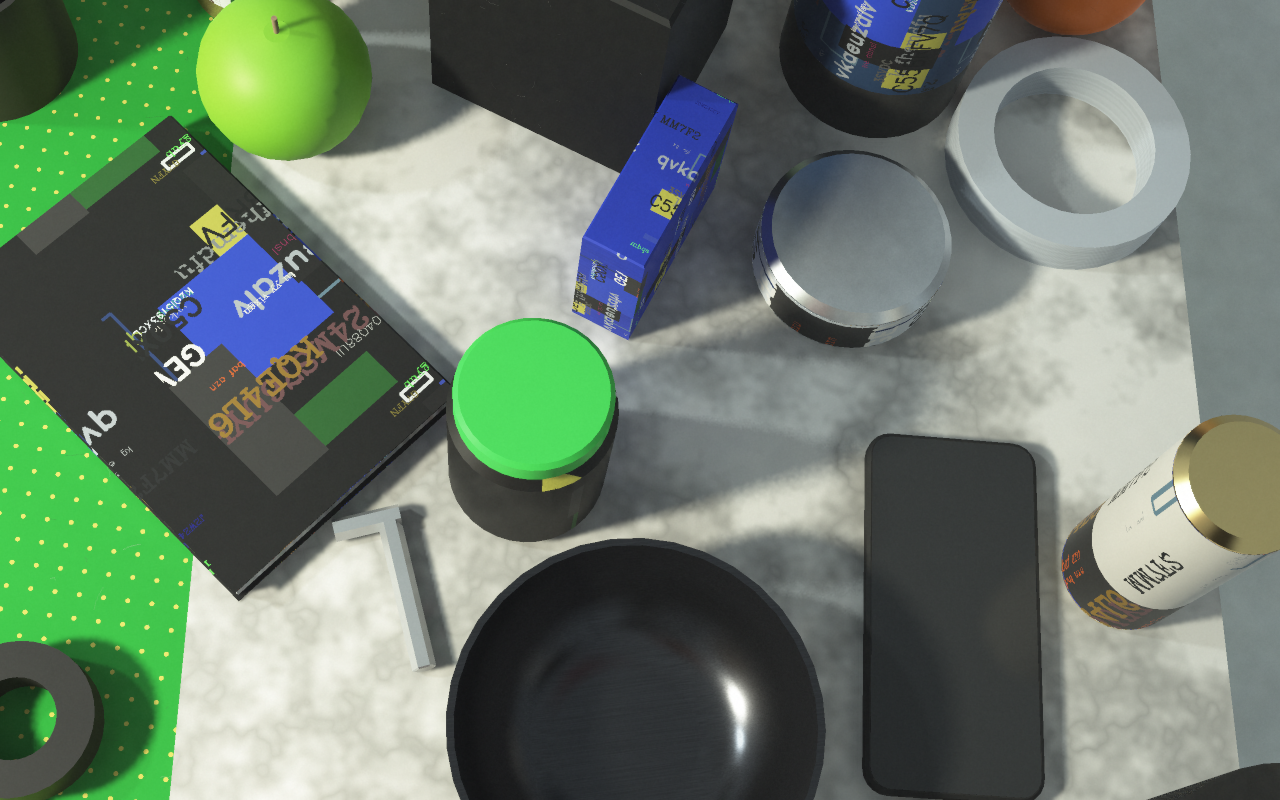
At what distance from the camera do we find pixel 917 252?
0.75 metres

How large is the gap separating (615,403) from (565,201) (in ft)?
0.49

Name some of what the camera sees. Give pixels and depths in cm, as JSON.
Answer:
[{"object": "phone", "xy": [951, 620], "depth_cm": 71.9}, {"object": "can", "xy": [850, 248], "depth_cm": 74.5}]

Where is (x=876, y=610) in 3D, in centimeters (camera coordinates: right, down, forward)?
(9.9, 8.8, 71.8)

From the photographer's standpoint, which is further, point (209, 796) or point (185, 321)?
point (185, 321)

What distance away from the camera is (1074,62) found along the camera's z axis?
801mm

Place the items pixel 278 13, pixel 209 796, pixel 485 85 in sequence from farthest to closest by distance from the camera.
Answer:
pixel 485 85, pixel 278 13, pixel 209 796

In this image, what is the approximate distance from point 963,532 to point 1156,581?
9.4 centimetres

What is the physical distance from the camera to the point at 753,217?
78.5 centimetres

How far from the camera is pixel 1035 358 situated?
774mm

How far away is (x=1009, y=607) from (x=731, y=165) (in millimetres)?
237

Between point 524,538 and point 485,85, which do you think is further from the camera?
point 485,85

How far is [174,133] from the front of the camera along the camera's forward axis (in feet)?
2.48

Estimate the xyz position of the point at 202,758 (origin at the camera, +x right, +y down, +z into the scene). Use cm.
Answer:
(-17.4, 14.3, 68.0)

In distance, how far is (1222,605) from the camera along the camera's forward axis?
1410 millimetres

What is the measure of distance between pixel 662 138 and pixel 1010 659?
261 millimetres

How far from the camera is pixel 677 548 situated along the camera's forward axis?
0.68m

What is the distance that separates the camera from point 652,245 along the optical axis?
0.69 metres
